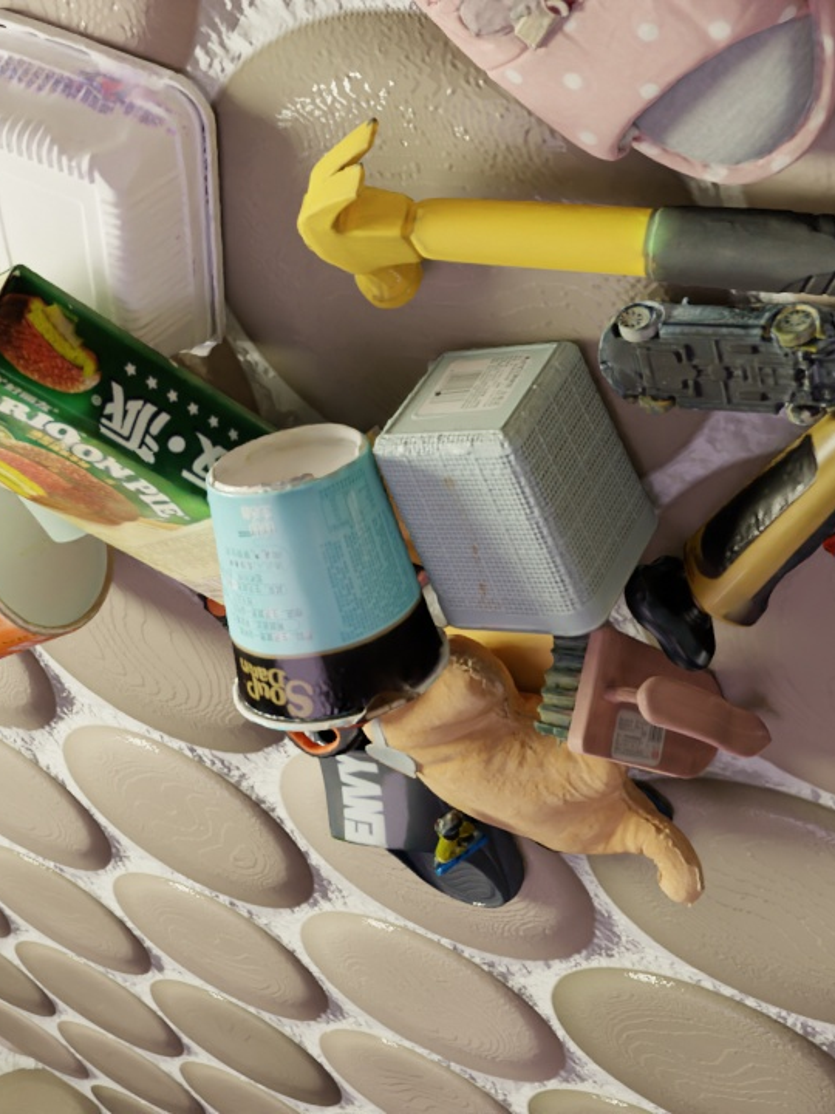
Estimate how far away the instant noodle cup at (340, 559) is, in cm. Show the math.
Opposite edges: (306, 425), (348, 726)
True span ≈ 14.6 cm
Apparent span = √((348 - 306)² + (726 - 425)²) = 304 px
Focal length ≈ 1420 px
Distance from the camera = focal length × true span / apparent span = 1420 × 14.6 / 304 = 68.2 cm
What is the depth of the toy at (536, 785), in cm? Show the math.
Opposite edges: (436, 680), (693, 902)
True span ≈ 20.0 cm
Apparent span = √((693 - 436)² + (902 - 680)²) = 340 px
Distance from the camera = focal length × true span / apparent span = 1420 × 20.0 / 340 = 83.5 cm
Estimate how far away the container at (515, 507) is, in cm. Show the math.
Opposite edges: (457, 351), (580, 635)
True span ≈ 14.5 cm
Apparent span = √((580 - 457)² + (635 - 351)²) = 309 px
Distance from the camera = focal length × true span / apparent span = 1420 × 14.5 / 309 = 66.6 cm
